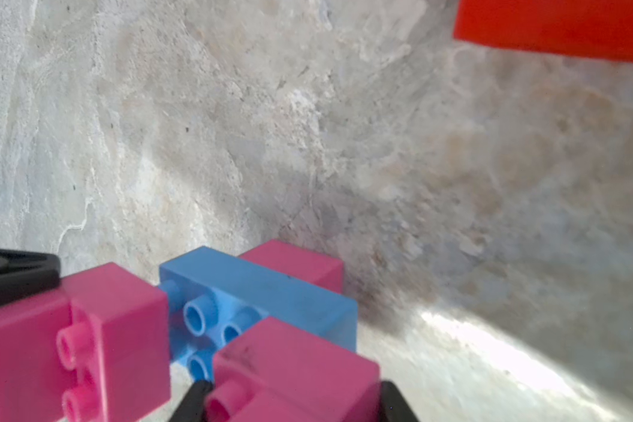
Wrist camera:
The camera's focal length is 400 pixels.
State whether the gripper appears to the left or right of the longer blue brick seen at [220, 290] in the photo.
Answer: right
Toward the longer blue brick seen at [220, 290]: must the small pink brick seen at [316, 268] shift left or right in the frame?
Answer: left
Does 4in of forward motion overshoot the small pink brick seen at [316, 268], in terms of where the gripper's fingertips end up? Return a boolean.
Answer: true
